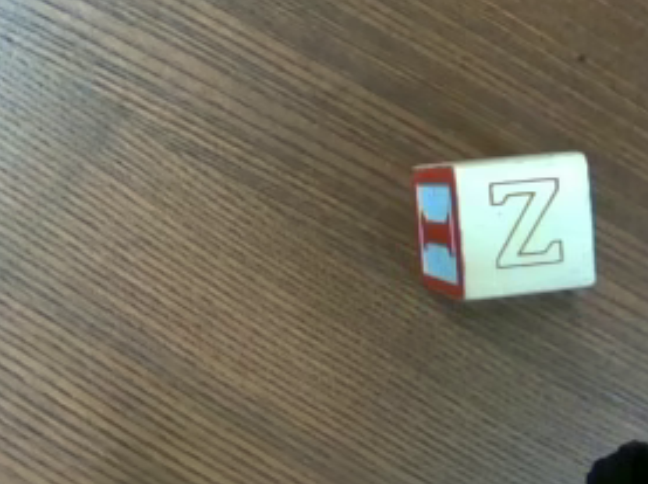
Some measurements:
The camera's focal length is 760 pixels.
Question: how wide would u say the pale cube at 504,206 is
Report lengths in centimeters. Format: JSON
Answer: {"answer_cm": 3.7}

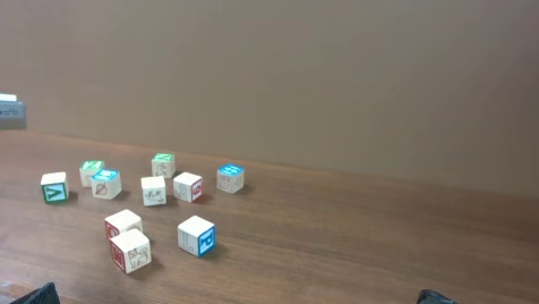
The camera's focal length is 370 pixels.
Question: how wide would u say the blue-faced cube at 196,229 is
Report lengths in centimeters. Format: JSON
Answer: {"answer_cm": 4.6}

